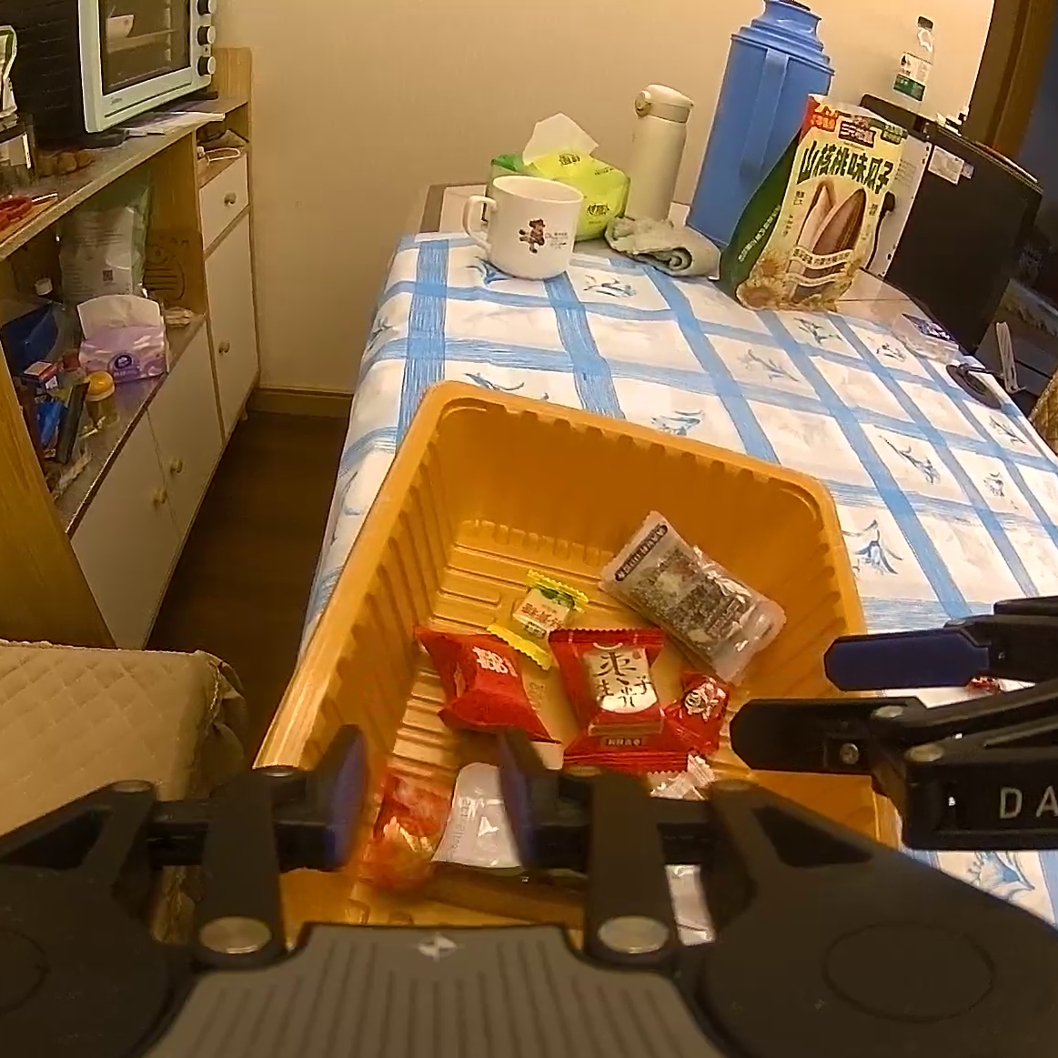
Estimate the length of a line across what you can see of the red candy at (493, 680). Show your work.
True size: about 3.0 cm
Edge pixels: (448, 699), (518, 670)
Size in the image = sqrt((518 - 448)^2 + (699 - 670)^2) = 76 px
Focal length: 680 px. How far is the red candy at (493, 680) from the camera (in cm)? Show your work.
Distance from the camera = focal length * true size / size in the image = 680 * 3.0 / 76 = 26.8 cm
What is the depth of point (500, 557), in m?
0.342
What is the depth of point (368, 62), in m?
1.011
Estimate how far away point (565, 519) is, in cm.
34.7
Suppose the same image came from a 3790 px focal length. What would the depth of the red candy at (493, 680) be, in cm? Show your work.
Distance from the camera = focal length * true size / size in the image = 3790 * 3.0 / 76 = 149.6 cm
